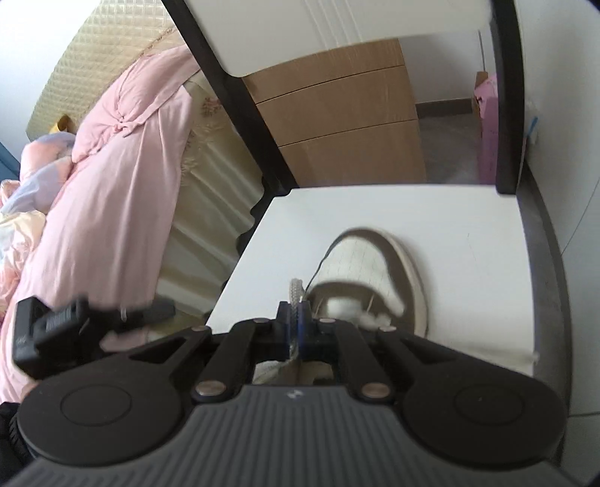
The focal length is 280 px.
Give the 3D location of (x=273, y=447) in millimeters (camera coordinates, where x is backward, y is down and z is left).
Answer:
(-41, 38, 4)

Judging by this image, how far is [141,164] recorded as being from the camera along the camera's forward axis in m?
0.509

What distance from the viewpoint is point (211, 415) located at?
1.89 inches

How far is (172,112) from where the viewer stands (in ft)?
1.923

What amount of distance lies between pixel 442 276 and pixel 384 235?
0.241 feet

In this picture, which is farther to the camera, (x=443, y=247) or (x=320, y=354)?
(x=443, y=247)

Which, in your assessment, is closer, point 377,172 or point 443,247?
point 443,247

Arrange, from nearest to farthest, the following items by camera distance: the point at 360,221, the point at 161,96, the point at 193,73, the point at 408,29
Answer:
1. the point at 408,29
2. the point at 360,221
3. the point at 161,96
4. the point at 193,73

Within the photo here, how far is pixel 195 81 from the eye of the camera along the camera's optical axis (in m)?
0.653

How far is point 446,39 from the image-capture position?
681 mm

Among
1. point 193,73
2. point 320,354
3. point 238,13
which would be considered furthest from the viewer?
point 193,73

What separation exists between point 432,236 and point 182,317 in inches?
20.25

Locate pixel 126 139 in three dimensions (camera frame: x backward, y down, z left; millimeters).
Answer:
(-517, -228, 372)

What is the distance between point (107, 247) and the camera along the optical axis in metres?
0.434

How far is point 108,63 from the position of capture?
803 millimetres

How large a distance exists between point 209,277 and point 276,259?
35.1 cm

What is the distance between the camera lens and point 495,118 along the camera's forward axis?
19.91 inches

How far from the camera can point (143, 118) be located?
54.7 cm

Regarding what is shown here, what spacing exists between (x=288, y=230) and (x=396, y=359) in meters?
0.309

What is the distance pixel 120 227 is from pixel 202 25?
0.383 meters

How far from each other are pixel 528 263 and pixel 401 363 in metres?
0.246

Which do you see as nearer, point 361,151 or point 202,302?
point 202,302

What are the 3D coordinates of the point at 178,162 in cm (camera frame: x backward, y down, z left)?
(-57.8, -17.9, 25.7)
